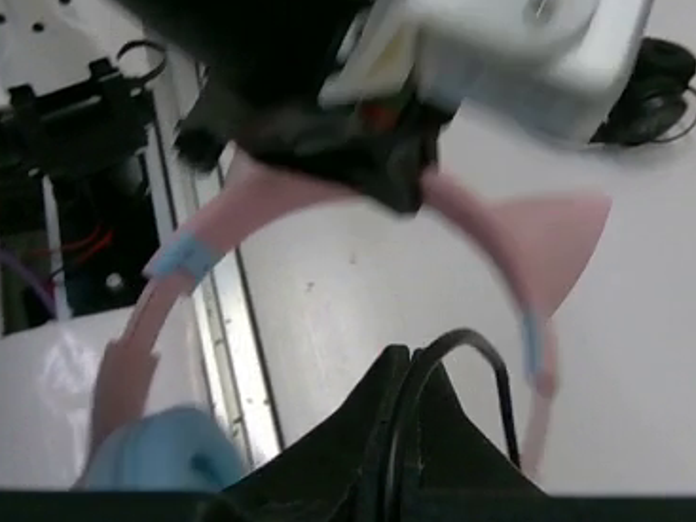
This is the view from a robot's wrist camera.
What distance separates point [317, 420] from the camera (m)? 0.529 m
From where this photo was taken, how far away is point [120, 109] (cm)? 47.9 cm
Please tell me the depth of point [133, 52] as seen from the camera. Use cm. 67.0 cm
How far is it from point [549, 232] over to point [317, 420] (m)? 0.310 m
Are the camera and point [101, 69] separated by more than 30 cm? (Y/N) Y
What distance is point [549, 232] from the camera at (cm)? 25.9 cm
